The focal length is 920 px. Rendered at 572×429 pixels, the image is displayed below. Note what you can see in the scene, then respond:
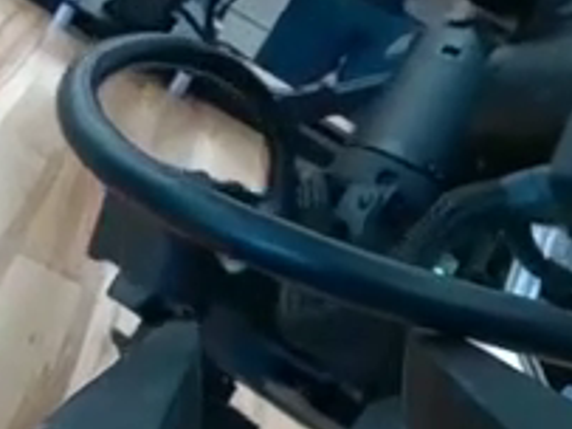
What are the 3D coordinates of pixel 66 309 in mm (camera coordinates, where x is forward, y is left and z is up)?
(422, 103, -44)

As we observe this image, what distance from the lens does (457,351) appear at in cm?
9.8

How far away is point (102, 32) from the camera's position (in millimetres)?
742

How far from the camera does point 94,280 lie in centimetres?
45.7

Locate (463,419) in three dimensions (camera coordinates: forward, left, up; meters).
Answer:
(0.087, -0.017, -0.019)

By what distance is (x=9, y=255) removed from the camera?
16.95 inches

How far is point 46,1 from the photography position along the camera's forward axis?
0.743m

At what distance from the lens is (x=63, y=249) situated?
0.462m

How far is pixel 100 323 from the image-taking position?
429 millimetres

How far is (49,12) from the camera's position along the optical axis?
736 millimetres

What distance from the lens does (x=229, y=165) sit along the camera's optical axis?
0.693 meters
